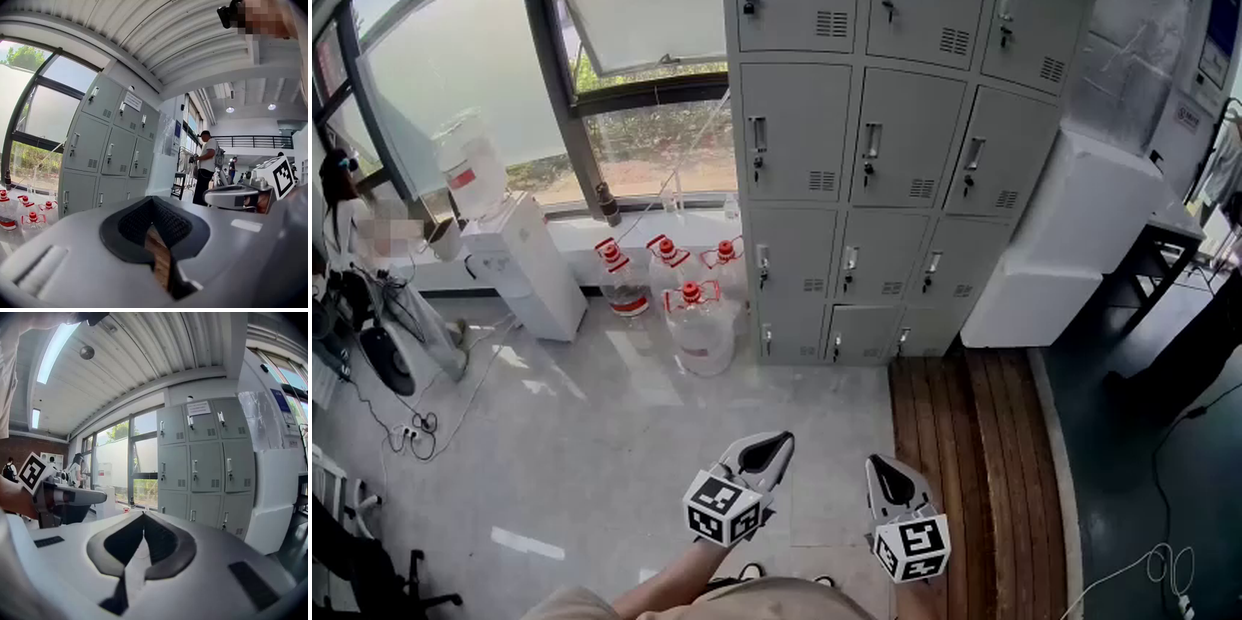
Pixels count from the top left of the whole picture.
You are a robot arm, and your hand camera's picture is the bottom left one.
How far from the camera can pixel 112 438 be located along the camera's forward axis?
2.349 metres

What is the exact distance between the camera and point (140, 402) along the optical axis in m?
1.673

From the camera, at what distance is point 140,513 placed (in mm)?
99

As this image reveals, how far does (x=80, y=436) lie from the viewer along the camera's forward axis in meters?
2.835

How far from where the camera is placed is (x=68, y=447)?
10.252 ft

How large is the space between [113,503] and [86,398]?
2532 millimetres

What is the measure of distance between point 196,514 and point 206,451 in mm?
570

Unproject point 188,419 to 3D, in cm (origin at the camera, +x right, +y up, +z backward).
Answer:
(34.1, 45.7, -82.1)

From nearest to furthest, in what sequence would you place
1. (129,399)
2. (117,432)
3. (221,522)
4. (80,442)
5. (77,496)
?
(77,496) → (221,522) → (129,399) → (117,432) → (80,442)

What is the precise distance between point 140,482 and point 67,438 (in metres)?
4.035

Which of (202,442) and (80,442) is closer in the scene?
(202,442)

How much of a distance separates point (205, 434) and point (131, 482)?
5.445 feet

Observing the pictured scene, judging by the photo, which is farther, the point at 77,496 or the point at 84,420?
the point at 84,420

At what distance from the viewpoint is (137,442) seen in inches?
78.49

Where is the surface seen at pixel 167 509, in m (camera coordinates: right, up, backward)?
(0.139, -0.432, -0.851)

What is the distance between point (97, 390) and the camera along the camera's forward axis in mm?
1437

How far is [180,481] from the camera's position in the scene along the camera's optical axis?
82.3cm
